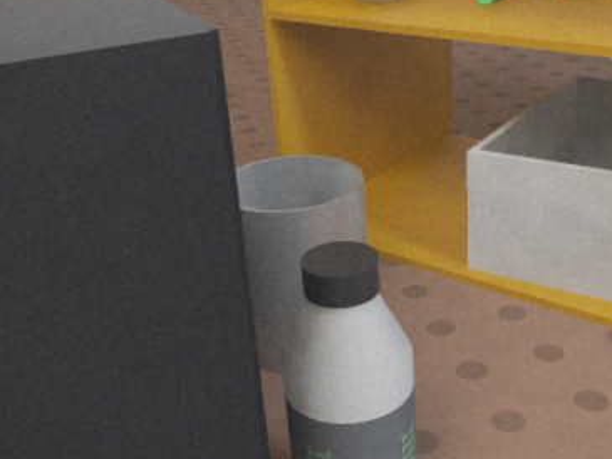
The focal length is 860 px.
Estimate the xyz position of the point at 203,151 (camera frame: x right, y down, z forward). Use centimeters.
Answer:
(-2.6, -2.0, 21.7)

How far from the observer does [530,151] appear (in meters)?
0.631

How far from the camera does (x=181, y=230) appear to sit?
22.2cm

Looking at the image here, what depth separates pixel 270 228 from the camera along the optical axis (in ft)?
1.524

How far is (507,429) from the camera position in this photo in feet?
1.451

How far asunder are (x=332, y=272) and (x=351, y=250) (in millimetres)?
18

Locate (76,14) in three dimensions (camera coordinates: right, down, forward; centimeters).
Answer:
(-6.4, -6.0, 24.2)

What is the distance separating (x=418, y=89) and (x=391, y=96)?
4.1cm

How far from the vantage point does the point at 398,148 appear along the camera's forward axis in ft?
2.528

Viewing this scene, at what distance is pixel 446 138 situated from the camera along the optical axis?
829 mm

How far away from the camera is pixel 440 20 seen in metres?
0.539

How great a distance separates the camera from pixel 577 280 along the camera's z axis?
542 mm
